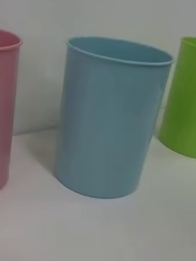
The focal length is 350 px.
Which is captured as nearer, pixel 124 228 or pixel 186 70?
pixel 124 228

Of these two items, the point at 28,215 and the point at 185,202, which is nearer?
the point at 28,215

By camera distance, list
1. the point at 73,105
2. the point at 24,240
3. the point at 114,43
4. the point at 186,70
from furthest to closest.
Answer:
the point at 186,70 > the point at 114,43 > the point at 73,105 > the point at 24,240

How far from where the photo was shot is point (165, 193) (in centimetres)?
60.3

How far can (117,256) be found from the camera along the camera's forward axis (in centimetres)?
44.5

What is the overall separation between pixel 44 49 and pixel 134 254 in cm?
40.7

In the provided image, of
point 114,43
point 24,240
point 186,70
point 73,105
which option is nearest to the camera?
point 24,240

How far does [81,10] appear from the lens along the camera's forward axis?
67.8 centimetres

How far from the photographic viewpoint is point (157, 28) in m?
0.824

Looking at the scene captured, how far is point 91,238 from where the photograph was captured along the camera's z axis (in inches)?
18.53

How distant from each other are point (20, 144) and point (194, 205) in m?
0.342

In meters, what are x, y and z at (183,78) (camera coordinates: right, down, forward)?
(0.172, -0.105, 0.719)

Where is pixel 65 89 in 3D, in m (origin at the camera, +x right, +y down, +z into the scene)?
(-0.049, -0.063, 0.533)

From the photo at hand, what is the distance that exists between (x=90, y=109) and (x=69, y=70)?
68mm

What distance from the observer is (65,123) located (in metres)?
0.546

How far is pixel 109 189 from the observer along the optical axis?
1.829ft

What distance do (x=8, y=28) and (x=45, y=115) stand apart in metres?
0.202

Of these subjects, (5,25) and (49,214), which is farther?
(5,25)

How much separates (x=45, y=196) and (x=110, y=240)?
0.134 m

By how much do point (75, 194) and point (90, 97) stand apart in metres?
0.166

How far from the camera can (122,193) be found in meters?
0.572

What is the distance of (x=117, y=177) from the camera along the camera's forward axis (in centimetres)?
55.0

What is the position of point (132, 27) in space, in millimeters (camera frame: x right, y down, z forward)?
(73, -225, 774)
